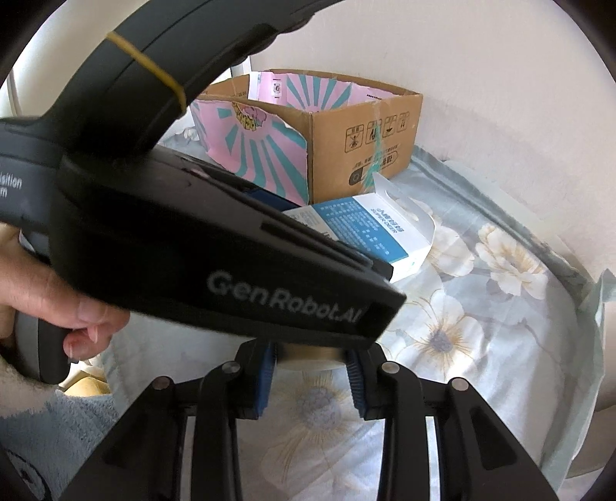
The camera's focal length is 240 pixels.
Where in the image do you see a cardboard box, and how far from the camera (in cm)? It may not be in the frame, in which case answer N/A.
362,142, 17.1cm
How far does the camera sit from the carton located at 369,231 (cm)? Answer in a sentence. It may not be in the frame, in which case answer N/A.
The carton located at 369,231 sits 14.0cm from the camera.
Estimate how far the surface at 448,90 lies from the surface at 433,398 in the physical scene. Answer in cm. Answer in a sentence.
Going straight from the surface at 433,398 to the surface at 448,90 covers 27.0cm.
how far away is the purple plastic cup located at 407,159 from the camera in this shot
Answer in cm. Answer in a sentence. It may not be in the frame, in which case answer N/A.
N/A
